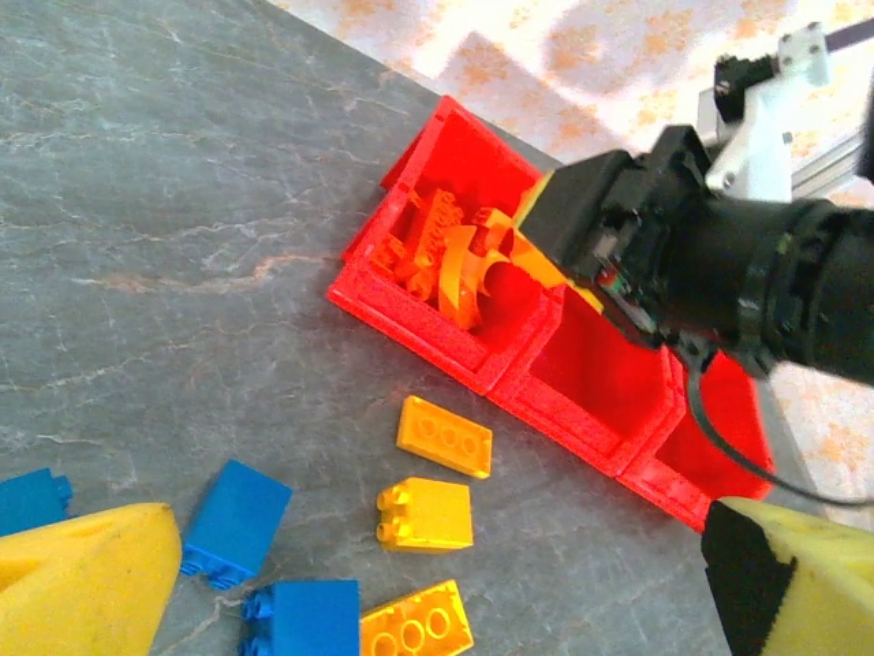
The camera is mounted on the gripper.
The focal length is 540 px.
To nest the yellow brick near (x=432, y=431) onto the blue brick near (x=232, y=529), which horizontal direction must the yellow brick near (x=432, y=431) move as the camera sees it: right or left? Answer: Left.
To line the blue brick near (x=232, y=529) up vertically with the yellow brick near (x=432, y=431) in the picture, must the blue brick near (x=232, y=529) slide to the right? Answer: Yes.
